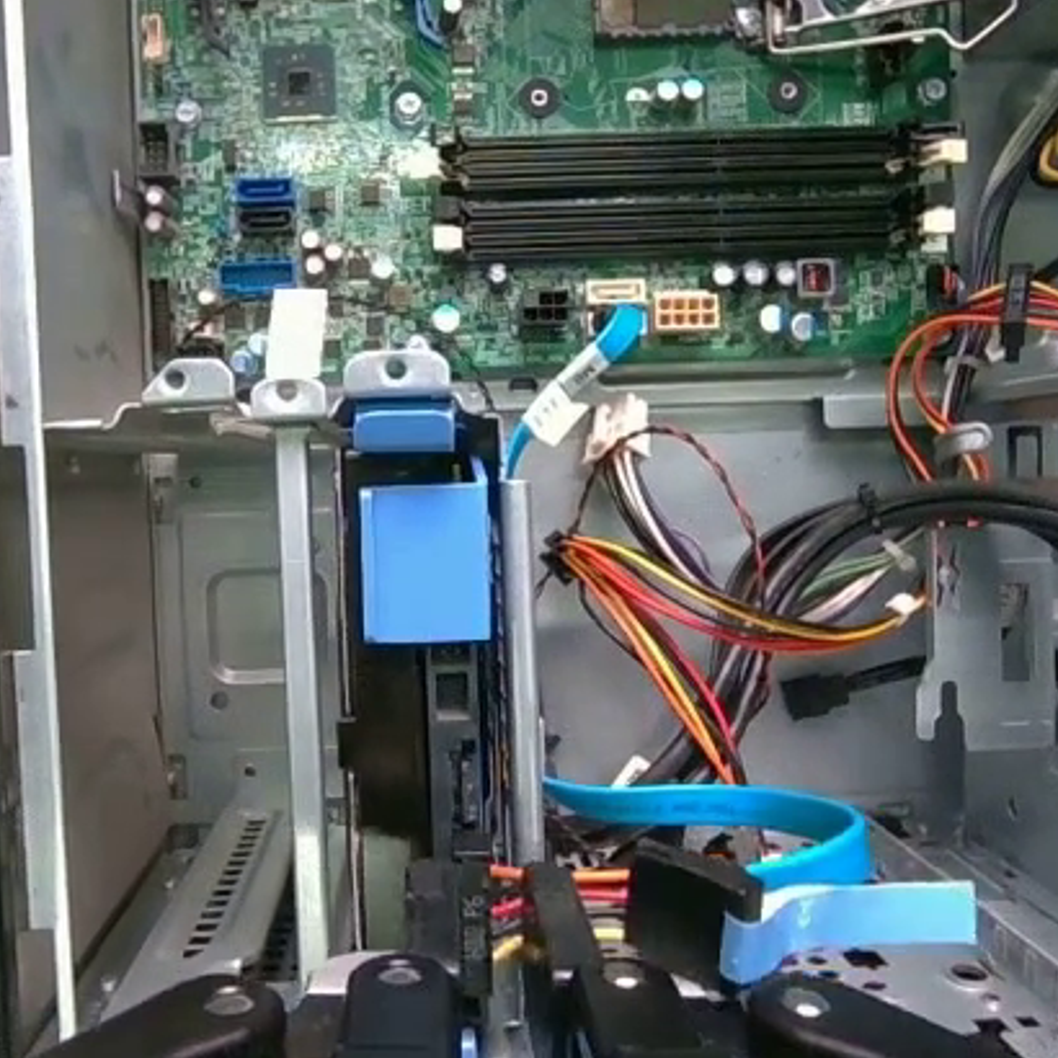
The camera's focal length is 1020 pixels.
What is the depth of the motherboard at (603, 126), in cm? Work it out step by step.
Actual size ≈ 23.5 cm
Endpoints: (140, 126), (945, 126)
Size in pixels = 945 − 140 = 805 px
Distance from the camera = focal length × actual size / size in pixels = 1020 × 23.5 / 805 = 29.8 cm
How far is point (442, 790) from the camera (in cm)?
17.5
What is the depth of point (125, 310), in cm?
29.3
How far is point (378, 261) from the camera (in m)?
0.301
